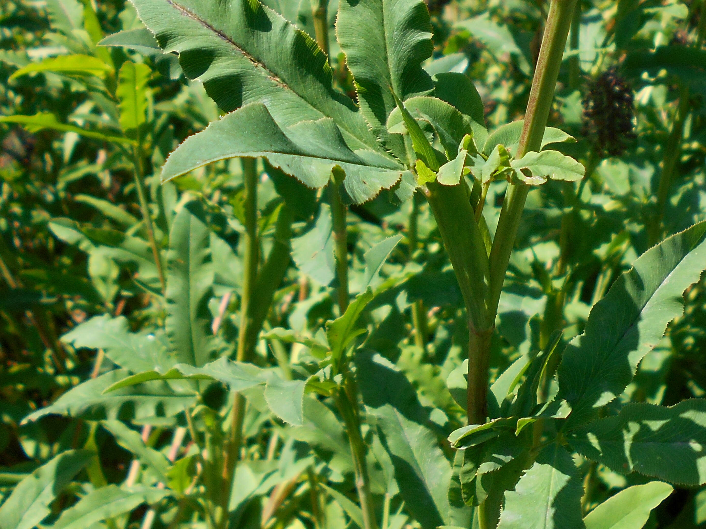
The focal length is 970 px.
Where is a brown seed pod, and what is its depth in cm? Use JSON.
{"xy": [609, 112], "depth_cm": 34.3}
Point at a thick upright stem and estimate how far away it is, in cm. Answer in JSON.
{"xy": [533, 132], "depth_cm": 20.3}
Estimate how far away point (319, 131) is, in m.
0.193
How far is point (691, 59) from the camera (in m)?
0.332
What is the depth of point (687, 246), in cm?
22.6
